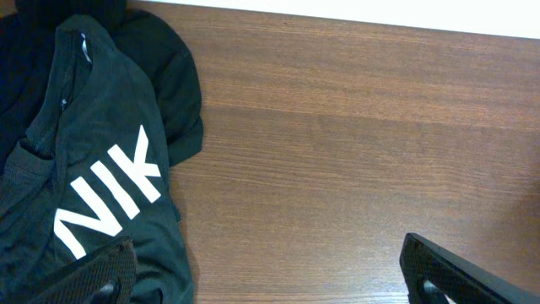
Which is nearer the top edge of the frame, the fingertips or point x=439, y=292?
The fingertips.
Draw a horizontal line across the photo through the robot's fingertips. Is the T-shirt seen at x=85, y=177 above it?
Yes.
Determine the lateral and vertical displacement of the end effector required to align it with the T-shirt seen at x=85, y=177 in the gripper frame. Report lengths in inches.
Left 9.0 inches, down 4.1 inches.
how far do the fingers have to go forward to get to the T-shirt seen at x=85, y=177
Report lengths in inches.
8.5 inches.
